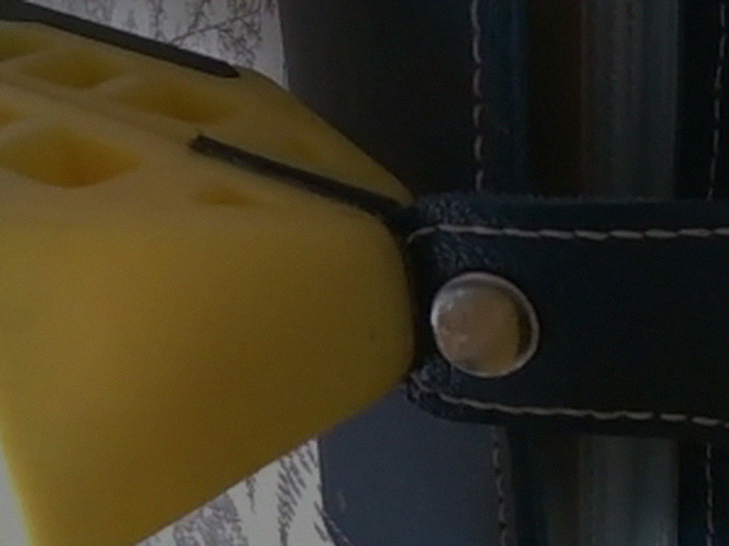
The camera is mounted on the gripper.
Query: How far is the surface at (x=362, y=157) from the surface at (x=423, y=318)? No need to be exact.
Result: approximately 19 millimeters
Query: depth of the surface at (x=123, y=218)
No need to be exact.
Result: approximately 73 millimeters
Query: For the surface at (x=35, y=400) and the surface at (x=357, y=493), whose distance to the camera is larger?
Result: the surface at (x=357, y=493)
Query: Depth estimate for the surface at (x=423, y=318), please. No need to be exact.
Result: approximately 82 millimeters
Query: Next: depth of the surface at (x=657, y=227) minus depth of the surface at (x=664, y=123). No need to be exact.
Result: approximately -21 millimeters
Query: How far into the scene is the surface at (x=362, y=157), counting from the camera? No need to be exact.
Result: approximately 93 millimeters
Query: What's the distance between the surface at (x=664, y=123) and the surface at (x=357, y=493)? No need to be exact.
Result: approximately 81 millimeters
